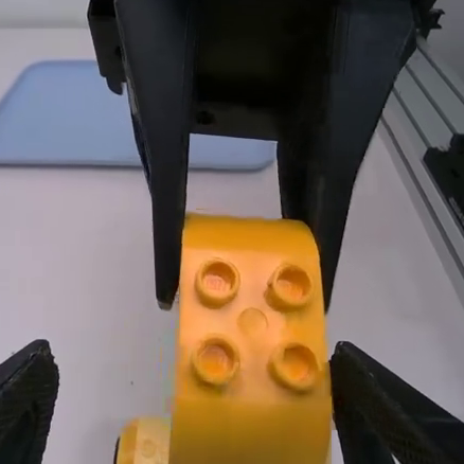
To grasp the yellow block at pixel (x=253, y=403), the jaws have to slide right.
